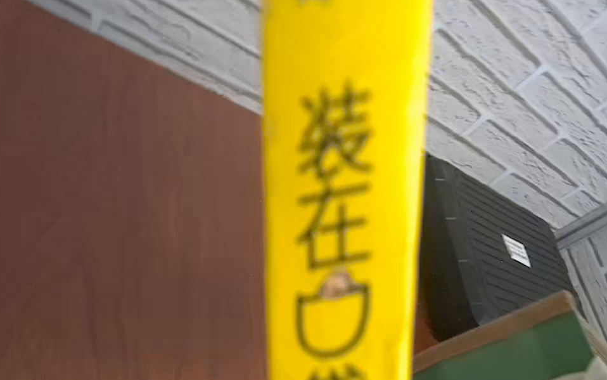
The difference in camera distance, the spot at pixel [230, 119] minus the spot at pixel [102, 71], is 0.076 meters.
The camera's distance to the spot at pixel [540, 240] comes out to 0.742 meters.
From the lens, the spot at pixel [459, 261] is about 0.549 meters away.
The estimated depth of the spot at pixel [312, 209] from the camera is 0.045 meters.
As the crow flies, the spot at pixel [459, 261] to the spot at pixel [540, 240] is 0.295 meters.
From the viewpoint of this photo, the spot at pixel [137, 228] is 0.389 meters away.
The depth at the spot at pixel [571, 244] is 0.831 meters.
